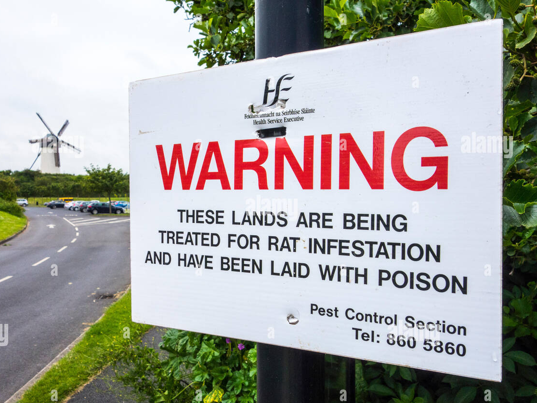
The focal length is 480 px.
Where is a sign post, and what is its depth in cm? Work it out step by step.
Position in the image: (327, 204)
Opposite edges: (133, 220), (499, 189)
Size in the image = sqrt((499 - 133)^2 + (220 - 189)^2) = 367 px
Physical size ≈ 64.2 cm
Depth = focal length * physical size / size in the image = 480 * 64.2 / 367 = 84.0 cm
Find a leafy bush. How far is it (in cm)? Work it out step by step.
Position in the image: (192, 375)
Opposite edges: (114, 368), (255, 382)
Size in the image = sqrt((255 - 114)^2 + (382 - 368)^2) = 142 px
Physical size ≈ 42.1 cm
Depth = focal length * physical size / size in the image = 480 * 42.1 / 142 = 142.3 cm
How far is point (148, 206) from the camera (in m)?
0.946
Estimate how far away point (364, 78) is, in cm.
82.8
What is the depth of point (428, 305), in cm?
80.7
